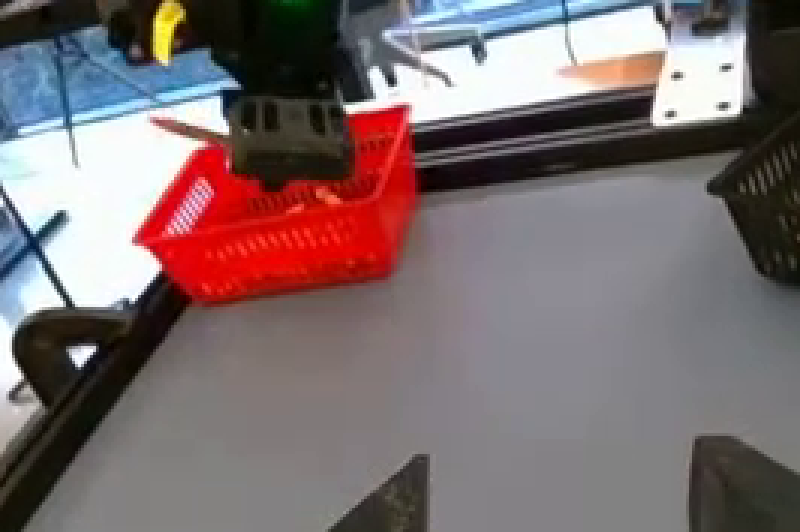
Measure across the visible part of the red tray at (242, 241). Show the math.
True size: about 16.1 cm
Edges: (144, 229), (417, 187)
Apparent size = sqrt((417 - 144)^2 + (229 - 187)^2) = 276 px
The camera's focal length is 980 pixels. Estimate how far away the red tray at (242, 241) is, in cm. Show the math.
Depth = focal length * true size / apparent size = 980 * 16.1 / 276 = 57.2 cm
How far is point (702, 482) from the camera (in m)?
0.10
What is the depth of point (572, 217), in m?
0.54
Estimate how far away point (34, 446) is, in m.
0.48
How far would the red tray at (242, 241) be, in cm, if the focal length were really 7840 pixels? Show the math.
Depth = focal length * true size / apparent size = 7840 * 16.1 / 276 = 457.3 cm
